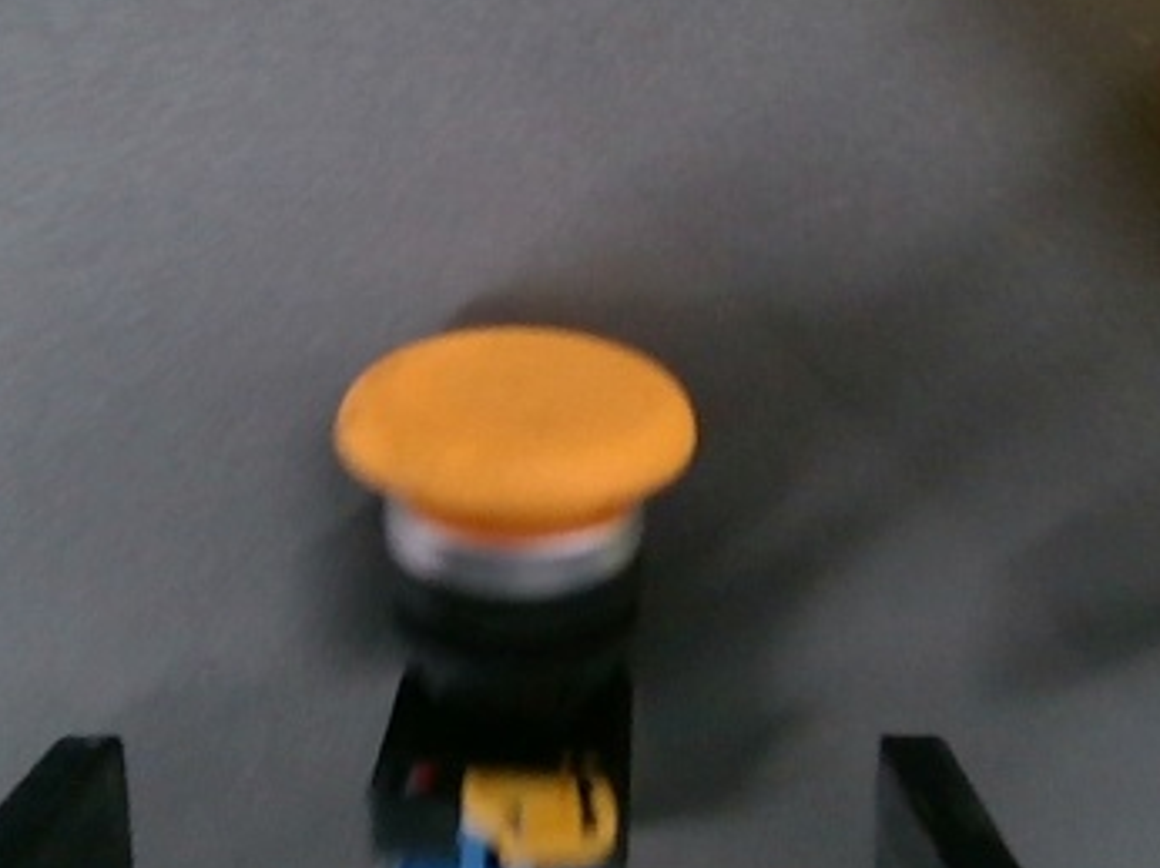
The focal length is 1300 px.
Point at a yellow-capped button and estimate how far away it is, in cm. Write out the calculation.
Position in the image: (497, 430)
Endpoints: (336, 432), (695, 432)
Size in the image = 695 - 336 = 359 px
Actual size ≈ 3.9 cm
Distance from the camera = focal length × actual size / size in the image = 1300 × 3.9 / 359 = 14.1 cm
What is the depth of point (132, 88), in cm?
15.1
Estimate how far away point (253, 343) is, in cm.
16.1
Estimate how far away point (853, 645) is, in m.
0.17
